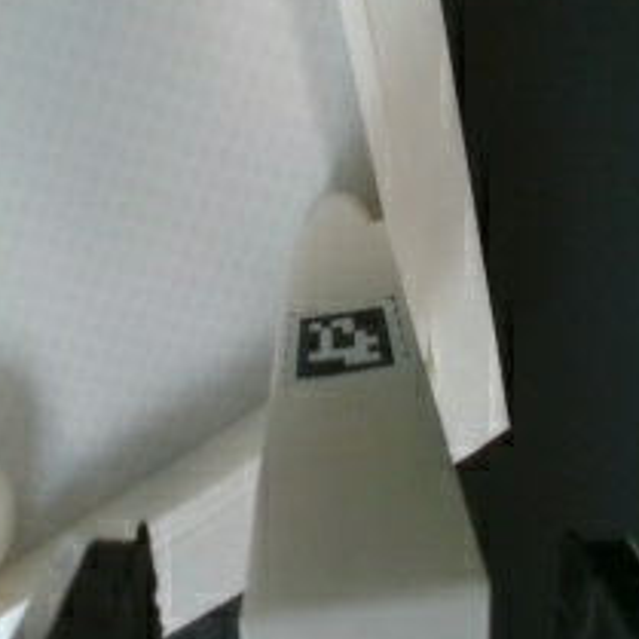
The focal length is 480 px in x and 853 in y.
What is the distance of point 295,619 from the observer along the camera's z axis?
6.2cm

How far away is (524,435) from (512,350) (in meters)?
0.023

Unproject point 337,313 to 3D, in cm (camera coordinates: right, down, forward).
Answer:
(0.5, -0.1, 11.9)

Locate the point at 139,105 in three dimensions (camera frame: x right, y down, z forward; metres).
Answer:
(-0.065, -0.043, 0.175)

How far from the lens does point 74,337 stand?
19.0cm

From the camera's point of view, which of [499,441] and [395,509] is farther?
[499,441]

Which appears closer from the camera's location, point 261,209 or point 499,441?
point 261,209

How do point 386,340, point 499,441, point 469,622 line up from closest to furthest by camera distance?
point 469,622 → point 386,340 → point 499,441

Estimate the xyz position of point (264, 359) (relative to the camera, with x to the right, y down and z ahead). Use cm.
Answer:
(-2.2, 0.9, 19.4)

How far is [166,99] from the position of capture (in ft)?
0.573

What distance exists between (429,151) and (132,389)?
0.126 metres

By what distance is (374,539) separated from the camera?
67 millimetres

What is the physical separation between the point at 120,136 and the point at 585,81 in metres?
0.170

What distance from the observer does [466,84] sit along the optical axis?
176 millimetres

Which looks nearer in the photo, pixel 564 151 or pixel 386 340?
pixel 386 340

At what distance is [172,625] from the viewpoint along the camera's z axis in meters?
0.186

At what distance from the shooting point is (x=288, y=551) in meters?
0.069

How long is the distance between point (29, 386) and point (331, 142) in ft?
0.432

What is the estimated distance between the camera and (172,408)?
19.7 cm

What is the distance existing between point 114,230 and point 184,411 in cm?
4.8

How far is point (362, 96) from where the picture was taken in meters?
0.151

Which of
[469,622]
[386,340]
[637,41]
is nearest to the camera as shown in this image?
[469,622]

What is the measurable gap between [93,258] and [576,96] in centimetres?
18.3
